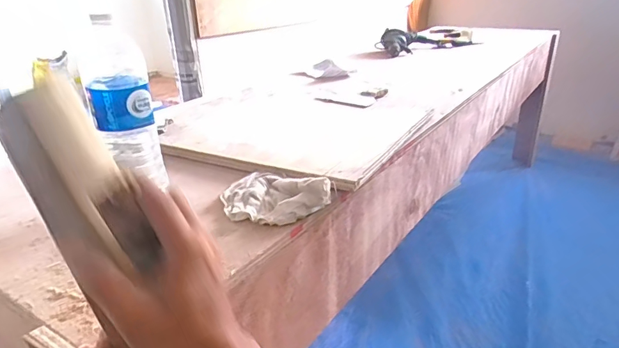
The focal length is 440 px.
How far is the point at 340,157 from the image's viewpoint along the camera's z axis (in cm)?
69.9

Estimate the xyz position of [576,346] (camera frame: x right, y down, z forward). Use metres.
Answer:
(0.758, 0.489, 1.201)

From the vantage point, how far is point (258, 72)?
164.0 cm

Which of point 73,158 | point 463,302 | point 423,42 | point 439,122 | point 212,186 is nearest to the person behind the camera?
point 73,158

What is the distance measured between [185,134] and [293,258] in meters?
0.373

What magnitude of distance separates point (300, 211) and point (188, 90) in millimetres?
1113

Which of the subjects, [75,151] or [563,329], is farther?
[563,329]

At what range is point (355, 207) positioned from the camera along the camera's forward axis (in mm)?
692

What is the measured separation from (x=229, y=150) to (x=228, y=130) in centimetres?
8.7

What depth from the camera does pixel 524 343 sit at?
48.34 inches

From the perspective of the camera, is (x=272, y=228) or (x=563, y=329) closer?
(x=272, y=228)

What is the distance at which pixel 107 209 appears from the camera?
308 mm

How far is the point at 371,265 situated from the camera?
2.613 ft

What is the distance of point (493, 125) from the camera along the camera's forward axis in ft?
4.666

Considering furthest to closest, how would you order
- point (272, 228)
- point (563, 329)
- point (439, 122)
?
1. point (563, 329)
2. point (439, 122)
3. point (272, 228)

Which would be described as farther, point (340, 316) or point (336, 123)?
point (340, 316)

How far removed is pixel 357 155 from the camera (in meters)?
0.708

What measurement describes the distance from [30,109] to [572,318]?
1.478m

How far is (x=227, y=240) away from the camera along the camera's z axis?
0.531m

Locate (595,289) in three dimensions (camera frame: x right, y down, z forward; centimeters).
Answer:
(90.5, 36.6, 134.8)

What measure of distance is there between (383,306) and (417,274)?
0.211 metres

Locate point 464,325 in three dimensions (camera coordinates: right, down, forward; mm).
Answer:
(477, 465, 1316)

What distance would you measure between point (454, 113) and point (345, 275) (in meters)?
0.522
